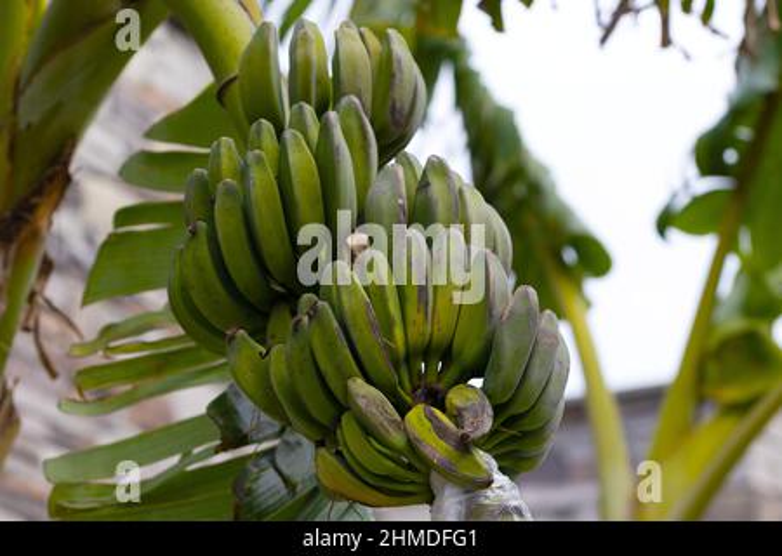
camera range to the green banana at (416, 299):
1.79 metres
